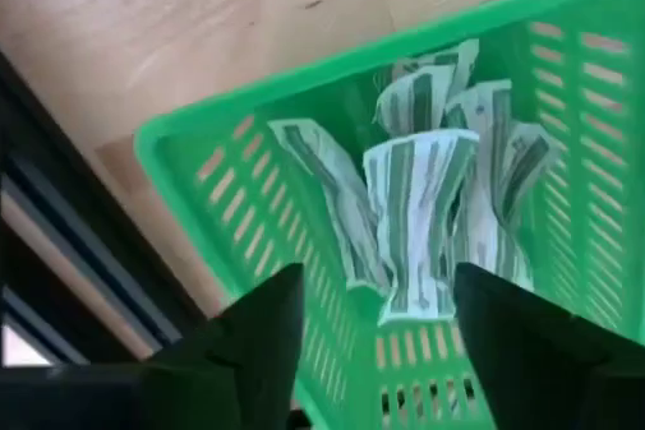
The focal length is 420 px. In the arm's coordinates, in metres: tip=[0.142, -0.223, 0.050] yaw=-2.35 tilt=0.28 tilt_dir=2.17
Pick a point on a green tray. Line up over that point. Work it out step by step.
Green tray: at (247, 189)
Going straight down, the gripper lands at: (375, 208)
Error right in the image ≈ -0.040 m
Error up in the image ≈ 0.010 m
Image right, in the arm's axes = (cos(yaw), sin(yaw)) = (cos(-2.35), sin(-2.35)) = (-0.703, -0.711)
Image up, in the arm's axes = (-sin(yaw), cos(yaw)) = (0.711, -0.703)
Move = error right · image right + error up · image up = -0.040 · (-0.703, -0.711) + 0.010 · (0.711, -0.703) = (0.035, 0.021) m
New position = tip + move = (0.142, -0.223) + (0.035, 0.021) = (0.177, -0.202) m
Length of the move = √(0.035² + 0.021²) = 0.041 m
Already lined up (within 0.02 m)? 0.041 ≥ 0.02, so no
